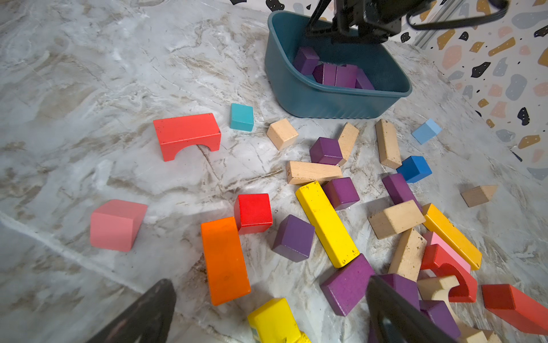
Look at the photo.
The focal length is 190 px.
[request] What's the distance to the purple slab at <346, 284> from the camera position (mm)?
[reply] 188mm
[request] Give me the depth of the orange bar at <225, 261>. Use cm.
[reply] 15.1cm
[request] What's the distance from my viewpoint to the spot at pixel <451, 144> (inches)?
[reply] 16.1in
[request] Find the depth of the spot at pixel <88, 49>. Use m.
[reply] 0.229m
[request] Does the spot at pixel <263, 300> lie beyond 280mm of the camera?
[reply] No
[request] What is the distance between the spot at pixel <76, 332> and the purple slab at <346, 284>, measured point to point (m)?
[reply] 0.211m
